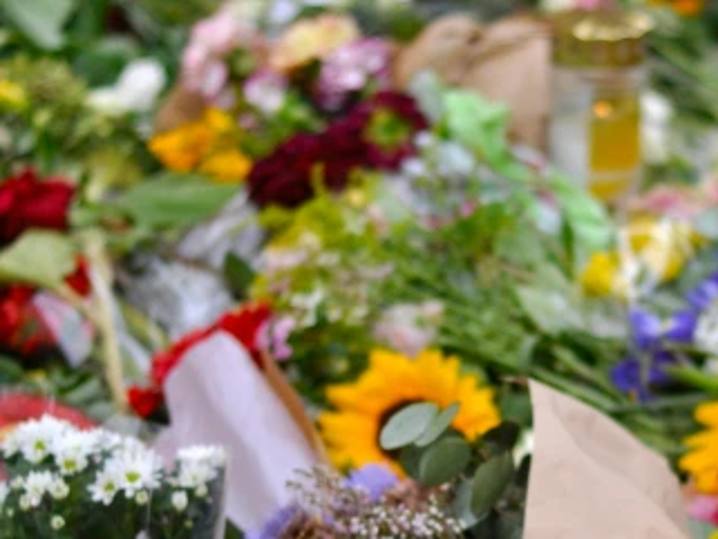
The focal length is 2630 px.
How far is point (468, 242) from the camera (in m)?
1.743
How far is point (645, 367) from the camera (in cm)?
169.0
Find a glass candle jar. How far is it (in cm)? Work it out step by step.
Position in the image: (598, 99)
Endpoints: (598, 197), (600, 12)
Size in pixels = √((600 − 598)² + (197 − 12)²) = 185 px
Actual size ≈ 13.6 cm
Distance = focal length × actual size / size in pixels = 2630 × 13.6 / 185 = 193.3 cm
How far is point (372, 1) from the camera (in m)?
2.182
